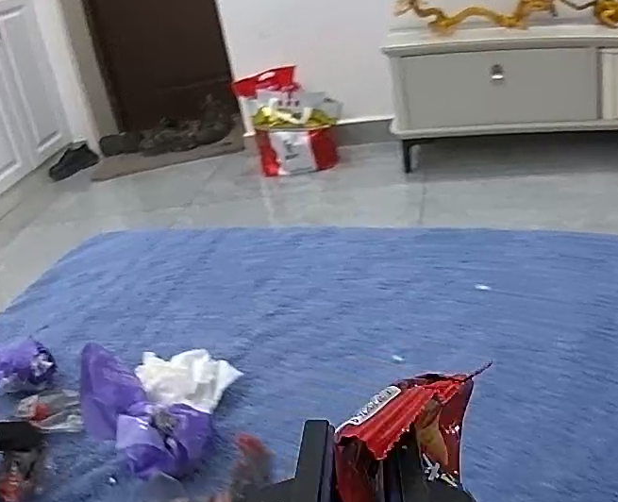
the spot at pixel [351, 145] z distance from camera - 2.10 meters.
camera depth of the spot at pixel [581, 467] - 0.26 meters.
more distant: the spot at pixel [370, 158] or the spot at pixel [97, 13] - The spot at pixel [97, 13].
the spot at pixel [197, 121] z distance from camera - 2.54 meters.
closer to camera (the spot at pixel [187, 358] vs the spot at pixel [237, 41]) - The spot at pixel [187, 358].
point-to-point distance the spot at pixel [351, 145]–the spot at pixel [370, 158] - 0.15 meters.
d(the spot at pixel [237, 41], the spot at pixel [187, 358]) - 1.86 meters.
